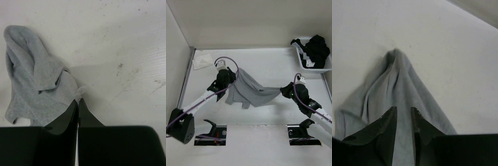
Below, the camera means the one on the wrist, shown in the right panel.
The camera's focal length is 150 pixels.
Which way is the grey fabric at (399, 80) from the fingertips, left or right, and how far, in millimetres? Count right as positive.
-13

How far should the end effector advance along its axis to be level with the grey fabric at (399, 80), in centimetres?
13.8

